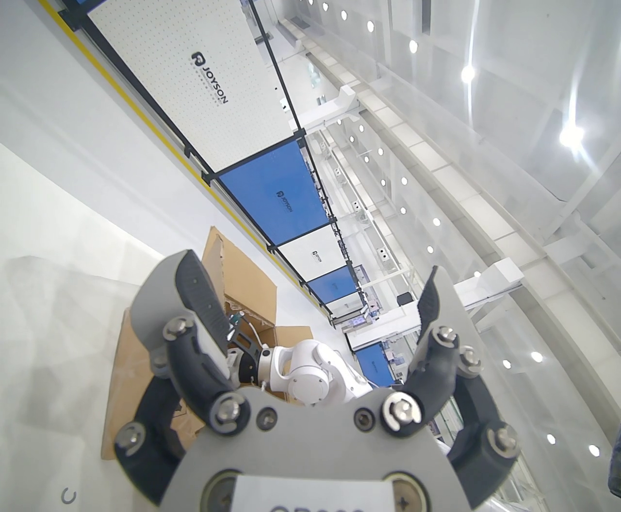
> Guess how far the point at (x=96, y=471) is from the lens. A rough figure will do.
The point at (x=96, y=471) has a depth from the camera of 0.3m.
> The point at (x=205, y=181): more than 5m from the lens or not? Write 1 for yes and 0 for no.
0
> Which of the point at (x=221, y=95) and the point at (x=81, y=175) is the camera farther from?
Between the point at (x=221, y=95) and the point at (x=81, y=175), the more distant from the lens is the point at (x=221, y=95).
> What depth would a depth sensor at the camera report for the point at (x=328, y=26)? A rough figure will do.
In camera coordinates, the point at (x=328, y=26) has a depth of 7.8m.
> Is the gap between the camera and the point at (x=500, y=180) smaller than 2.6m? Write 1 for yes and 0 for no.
0
